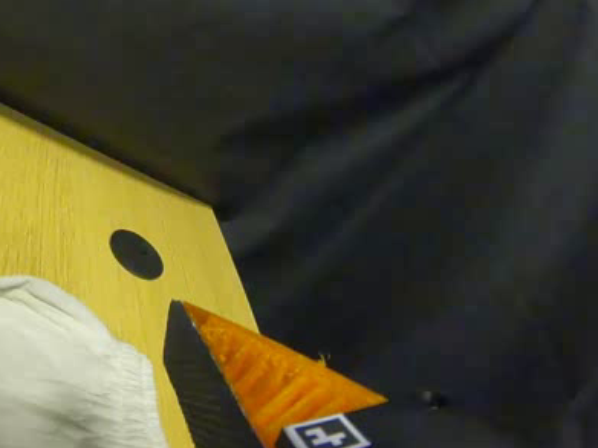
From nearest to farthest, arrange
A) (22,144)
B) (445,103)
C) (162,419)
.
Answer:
(162,419) < (22,144) < (445,103)

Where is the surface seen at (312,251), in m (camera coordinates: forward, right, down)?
(0.694, 0.021, 0.043)

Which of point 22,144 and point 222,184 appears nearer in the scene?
point 22,144

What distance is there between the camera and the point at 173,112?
0.418 meters

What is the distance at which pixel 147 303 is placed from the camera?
1.120ft

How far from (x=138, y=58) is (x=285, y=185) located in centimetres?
26.5

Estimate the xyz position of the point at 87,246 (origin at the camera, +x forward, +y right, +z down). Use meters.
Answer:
(0.331, -0.149, 0.021)

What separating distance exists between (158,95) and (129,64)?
0.044 metres

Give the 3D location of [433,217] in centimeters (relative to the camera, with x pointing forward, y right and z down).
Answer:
(68.3, 19.4, 0.1)

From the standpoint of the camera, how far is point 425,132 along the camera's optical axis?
0.648 meters

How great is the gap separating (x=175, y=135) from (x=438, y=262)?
1.395 ft

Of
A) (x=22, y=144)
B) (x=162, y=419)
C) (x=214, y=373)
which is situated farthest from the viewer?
(x=22, y=144)

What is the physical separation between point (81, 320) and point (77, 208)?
126mm

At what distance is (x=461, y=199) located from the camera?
2.219 feet

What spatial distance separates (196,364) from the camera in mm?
133

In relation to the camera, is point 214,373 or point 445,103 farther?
point 445,103

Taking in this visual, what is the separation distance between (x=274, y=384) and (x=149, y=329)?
23.1 cm

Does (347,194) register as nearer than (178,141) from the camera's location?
No

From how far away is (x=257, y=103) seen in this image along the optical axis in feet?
1.498

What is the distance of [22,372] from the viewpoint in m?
0.212

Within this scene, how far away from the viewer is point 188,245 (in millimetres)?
452

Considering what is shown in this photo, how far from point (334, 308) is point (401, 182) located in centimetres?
21.1

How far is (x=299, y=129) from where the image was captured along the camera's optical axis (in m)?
0.517
